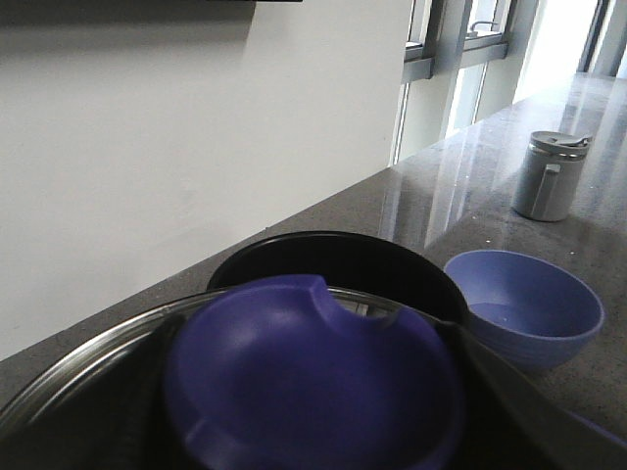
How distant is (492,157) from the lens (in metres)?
1.01

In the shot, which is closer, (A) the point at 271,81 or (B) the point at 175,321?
(B) the point at 175,321

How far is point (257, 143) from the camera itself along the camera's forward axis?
595 millimetres

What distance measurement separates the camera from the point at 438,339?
0.10m

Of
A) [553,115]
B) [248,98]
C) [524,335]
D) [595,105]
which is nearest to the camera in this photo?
[524,335]

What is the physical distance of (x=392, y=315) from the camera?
9.9cm

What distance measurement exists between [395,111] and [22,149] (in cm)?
63.6

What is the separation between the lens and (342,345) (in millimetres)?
96

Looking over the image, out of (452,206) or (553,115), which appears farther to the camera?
(553,115)

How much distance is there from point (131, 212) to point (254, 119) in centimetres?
18.4

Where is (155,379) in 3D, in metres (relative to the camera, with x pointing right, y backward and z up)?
(-0.027, -0.083, -0.028)

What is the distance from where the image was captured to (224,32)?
1.636 ft

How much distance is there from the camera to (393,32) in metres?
0.78

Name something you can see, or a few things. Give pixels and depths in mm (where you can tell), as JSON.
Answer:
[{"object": "metal canister", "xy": [551, 176], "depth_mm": 720}, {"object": "pot", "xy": [333, 258], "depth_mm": 401}, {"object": "light blue bowl", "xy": [524, 305], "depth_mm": 531}, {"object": "steel-rimmed glass lid", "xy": [89, 363]}]

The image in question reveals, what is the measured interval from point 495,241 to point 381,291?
36.8 cm

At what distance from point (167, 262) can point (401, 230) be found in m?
0.33

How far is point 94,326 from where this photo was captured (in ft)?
1.53

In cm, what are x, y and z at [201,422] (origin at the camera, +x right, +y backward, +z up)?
(-1.8, -7.8, -3.3)
